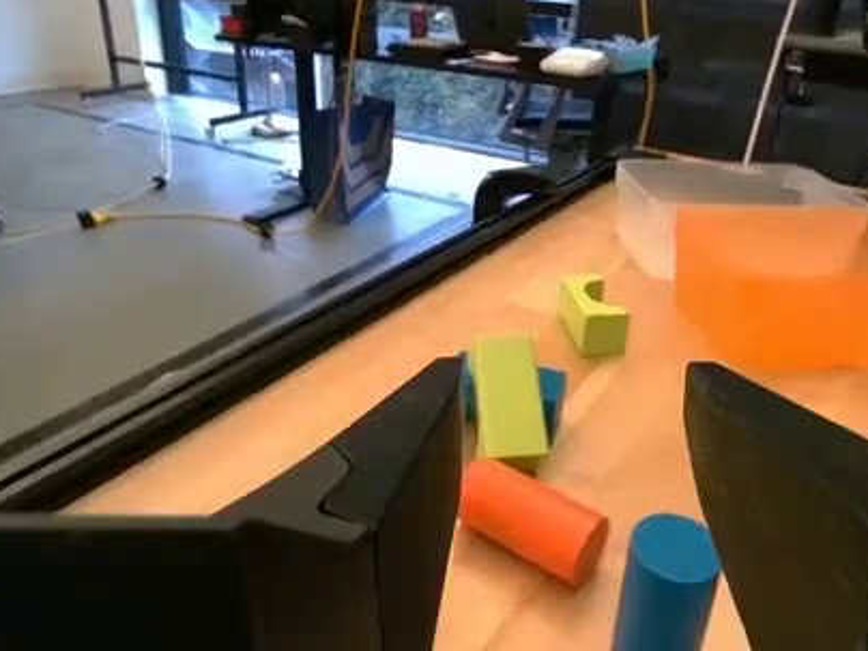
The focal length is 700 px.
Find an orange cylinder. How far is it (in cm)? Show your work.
Location: (514, 510)
Edges: (514, 550), (547, 487)
Size in the image = sqrt((547 - 514)^2 + (550 - 487)^2) = 71 px
Real size: about 2.8 cm
Depth = focal length * real size / size in the image = 700 * 2.8 / 71 = 27.6 cm
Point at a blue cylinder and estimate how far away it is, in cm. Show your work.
Location: (671, 576)
Edges: (623, 578), (714, 594)
Size in the image = sqrt((714 - 623)^2 + (594 - 578)^2) = 92 px
Real size: about 2.8 cm
Depth = focal length * real size / size in the image = 700 * 2.8 / 92 = 21.3 cm
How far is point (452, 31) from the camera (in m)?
2.608
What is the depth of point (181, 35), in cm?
412.7
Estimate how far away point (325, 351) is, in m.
0.433
